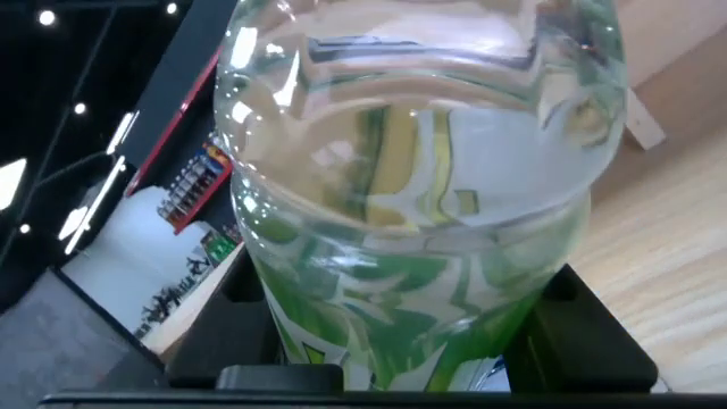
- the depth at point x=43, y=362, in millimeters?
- It's 614 millimeters away.
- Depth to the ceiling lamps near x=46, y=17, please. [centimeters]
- 247.3 centimeters or so.
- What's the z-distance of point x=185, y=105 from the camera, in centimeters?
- Depth: 182.3 centimeters.
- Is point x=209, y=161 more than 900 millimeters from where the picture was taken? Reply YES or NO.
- YES
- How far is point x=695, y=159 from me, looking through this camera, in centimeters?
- Its depth is about 28.1 centimeters.
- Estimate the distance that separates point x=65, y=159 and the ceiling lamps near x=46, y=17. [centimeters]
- About 145.4 centimeters.
